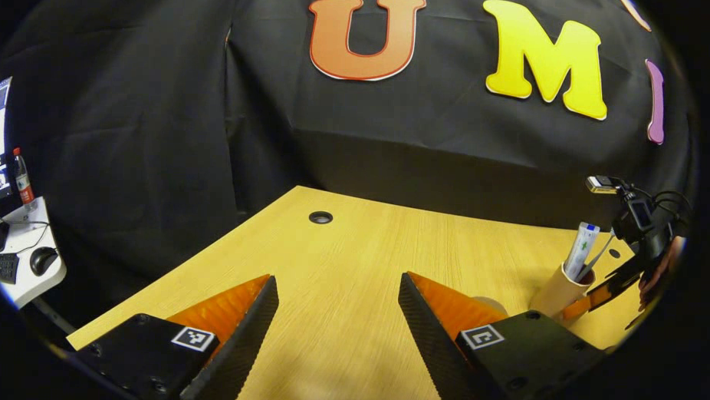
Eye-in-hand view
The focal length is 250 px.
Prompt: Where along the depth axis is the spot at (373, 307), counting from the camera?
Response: Maybe 27.8 cm.

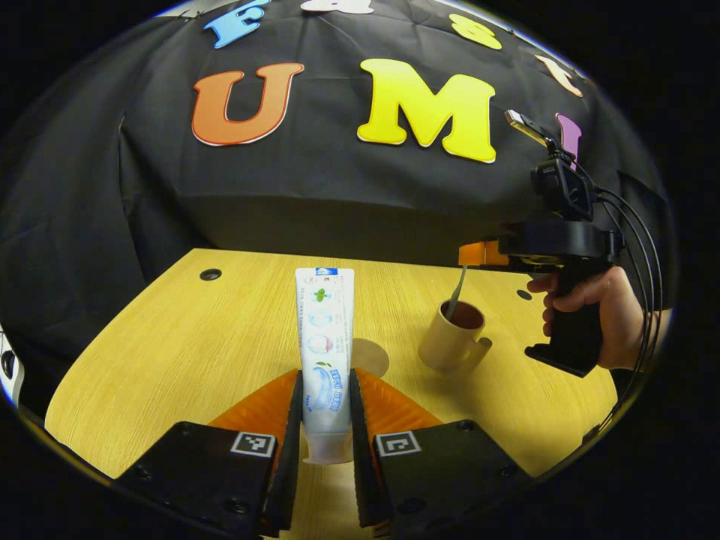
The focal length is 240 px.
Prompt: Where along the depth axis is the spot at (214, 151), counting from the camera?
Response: Maybe 43.3 cm.

